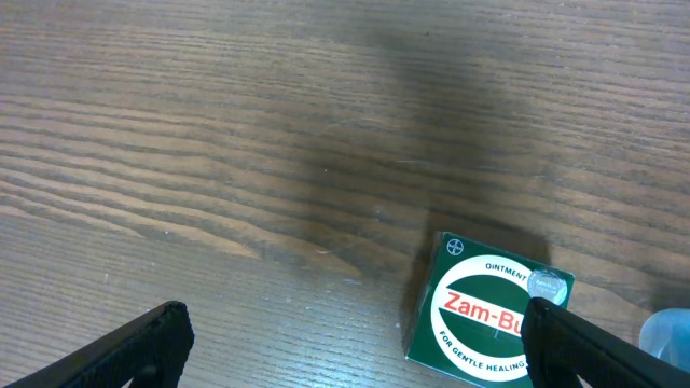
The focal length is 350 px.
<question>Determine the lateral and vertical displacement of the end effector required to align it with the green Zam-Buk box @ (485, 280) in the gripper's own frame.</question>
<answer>right by 6.5 cm and down by 3.5 cm</answer>
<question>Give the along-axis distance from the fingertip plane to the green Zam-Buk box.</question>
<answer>5.7 cm</answer>
